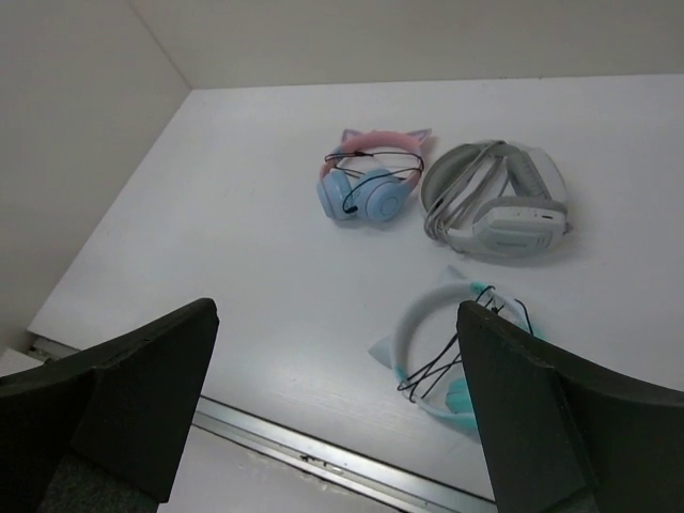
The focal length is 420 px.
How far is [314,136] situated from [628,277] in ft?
1.984

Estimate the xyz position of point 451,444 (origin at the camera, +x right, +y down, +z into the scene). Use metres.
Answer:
(0.120, 0.228, 0.498)

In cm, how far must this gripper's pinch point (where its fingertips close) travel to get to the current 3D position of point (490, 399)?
6.0

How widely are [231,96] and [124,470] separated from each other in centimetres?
106.6

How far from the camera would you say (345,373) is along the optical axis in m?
0.583

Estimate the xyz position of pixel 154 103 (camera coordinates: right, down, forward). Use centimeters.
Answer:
(-48.0, -36.6, 101.4)

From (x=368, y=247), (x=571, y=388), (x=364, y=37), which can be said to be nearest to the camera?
(x=571, y=388)

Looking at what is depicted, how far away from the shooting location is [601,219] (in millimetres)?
586

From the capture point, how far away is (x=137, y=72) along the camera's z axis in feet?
3.157

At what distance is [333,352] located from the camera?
605mm

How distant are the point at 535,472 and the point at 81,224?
1.024 meters

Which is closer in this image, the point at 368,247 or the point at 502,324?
the point at 502,324

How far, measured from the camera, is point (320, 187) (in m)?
0.685

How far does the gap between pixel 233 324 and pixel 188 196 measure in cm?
34.5

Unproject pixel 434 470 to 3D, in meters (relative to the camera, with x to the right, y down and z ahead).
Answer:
(0.098, 0.255, 0.489)

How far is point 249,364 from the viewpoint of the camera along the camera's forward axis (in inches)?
24.99

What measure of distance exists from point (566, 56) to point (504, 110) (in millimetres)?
130

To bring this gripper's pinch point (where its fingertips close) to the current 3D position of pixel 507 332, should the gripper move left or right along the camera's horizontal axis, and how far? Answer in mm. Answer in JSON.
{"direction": "right", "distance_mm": 46}

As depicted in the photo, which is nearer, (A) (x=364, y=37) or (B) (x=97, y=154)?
(A) (x=364, y=37)

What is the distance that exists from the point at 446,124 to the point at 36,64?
77.5 cm

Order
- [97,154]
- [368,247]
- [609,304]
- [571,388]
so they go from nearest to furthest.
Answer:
[571,388]
[609,304]
[368,247]
[97,154]

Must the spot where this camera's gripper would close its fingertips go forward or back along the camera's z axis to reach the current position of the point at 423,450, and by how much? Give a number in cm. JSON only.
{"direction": "forward", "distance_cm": 35.4}

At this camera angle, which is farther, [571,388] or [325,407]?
[325,407]

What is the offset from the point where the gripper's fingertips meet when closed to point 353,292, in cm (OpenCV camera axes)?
(0.9, 4.1, 49.7)

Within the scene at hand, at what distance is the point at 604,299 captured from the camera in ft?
1.740

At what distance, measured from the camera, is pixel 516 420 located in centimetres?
9.5

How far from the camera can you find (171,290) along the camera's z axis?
0.760 meters
